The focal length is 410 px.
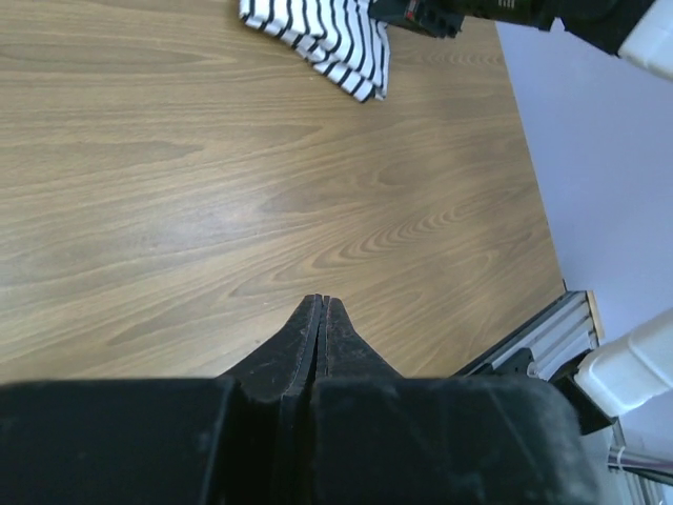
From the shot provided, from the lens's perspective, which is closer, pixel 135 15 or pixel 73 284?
pixel 73 284

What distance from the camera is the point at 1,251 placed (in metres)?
0.266

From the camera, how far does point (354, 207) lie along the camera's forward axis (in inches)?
17.71

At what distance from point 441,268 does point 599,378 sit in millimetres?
205

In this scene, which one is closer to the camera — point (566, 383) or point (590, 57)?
point (566, 383)

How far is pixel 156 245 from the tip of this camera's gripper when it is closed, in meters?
0.224

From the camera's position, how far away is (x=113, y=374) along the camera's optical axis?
29.5cm

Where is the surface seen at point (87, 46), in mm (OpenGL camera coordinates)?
(-192, 162, -311)

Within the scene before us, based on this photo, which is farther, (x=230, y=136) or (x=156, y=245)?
(x=230, y=136)

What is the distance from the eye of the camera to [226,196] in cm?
36.3

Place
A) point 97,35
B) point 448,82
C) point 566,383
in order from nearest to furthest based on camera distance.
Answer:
point 97,35, point 566,383, point 448,82

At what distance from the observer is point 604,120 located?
63.4cm

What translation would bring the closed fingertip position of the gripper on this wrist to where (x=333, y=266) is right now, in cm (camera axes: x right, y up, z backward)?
(0.0, 0.8, -27.4)

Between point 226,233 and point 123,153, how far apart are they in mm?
101

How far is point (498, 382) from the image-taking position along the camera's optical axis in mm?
34

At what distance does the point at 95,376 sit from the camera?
0.947 feet

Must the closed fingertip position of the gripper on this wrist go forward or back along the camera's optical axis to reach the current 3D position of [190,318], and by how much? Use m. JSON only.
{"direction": "forward", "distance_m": 0.183}

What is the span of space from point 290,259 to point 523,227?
0.429 metres

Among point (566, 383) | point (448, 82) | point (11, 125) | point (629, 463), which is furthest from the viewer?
point (629, 463)

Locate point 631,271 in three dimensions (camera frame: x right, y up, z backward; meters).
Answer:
(0.487, -0.022, -0.679)

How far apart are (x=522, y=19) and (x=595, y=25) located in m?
0.065

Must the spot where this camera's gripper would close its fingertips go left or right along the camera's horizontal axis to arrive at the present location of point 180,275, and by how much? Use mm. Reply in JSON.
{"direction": "left", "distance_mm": 123}

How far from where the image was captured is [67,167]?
0.294 metres

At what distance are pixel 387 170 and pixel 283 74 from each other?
0.158 meters

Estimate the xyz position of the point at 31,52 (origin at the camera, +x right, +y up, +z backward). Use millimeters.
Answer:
(-219, 146, -289)

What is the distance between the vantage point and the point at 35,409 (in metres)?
0.033

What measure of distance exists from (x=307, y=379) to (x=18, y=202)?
0.967 ft
